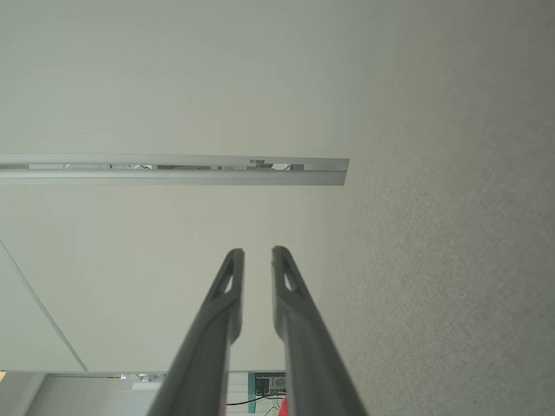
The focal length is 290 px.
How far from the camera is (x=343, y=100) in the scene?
639 mm

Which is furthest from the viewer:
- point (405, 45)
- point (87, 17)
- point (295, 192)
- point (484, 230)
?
point (295, 192)

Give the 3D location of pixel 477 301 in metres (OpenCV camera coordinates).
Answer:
(0.112, 0.052, 0.161)

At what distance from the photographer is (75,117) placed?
0.613 m

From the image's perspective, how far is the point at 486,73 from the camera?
0.168m

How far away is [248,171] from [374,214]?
0.447 m

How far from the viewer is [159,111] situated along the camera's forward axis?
625 millimetres

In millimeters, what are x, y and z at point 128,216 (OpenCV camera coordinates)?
(-404, 22, 741)

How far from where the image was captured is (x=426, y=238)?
211 millimetres

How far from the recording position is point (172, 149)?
2.205 ft

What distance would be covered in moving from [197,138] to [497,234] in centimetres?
61.6

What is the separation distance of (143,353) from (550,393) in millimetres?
1233

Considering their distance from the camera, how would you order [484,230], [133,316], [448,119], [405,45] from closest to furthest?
[484,230] → [448,119] → [405,45] → [133,316]

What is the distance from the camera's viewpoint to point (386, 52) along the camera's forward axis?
12.16 inches

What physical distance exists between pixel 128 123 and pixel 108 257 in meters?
0.413

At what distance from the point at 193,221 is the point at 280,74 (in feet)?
1.374

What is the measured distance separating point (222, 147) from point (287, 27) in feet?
0.892

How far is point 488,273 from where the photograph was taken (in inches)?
6.15

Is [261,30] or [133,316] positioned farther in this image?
[133,316]

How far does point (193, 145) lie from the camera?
2.197 feet

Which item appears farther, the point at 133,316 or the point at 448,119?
the point at 133,316

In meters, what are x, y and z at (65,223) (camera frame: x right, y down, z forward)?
(-0.580, 0.042, 0.731)

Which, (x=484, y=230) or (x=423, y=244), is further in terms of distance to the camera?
(x=423, y=244)
